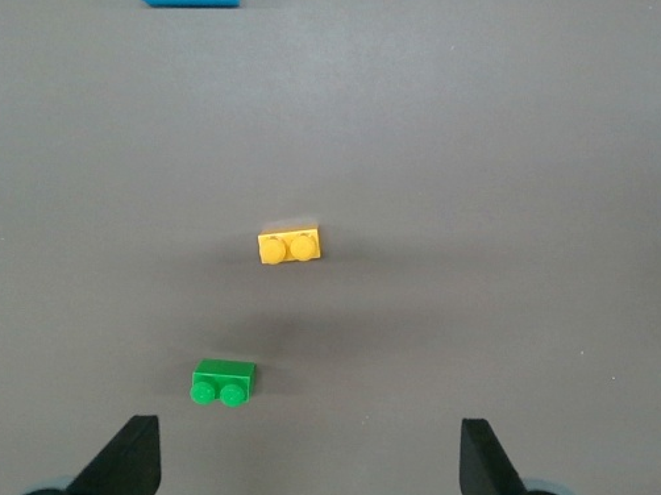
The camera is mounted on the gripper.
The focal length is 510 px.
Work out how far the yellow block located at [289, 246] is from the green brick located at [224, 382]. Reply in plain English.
Straight-line distance, the yellow block located at [289, 246] to the green brick located at [224, 382]: 169 mm.

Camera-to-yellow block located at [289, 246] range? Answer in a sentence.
From where the picture was taken, the yellow block located at [289, 246] is about 533 mm away.

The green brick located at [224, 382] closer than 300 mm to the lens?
No.

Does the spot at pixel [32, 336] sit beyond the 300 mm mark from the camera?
Yes.

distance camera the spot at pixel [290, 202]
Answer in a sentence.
From the viewpoint of this photo, the spot at pixel [290, 202] is 564 mm away.

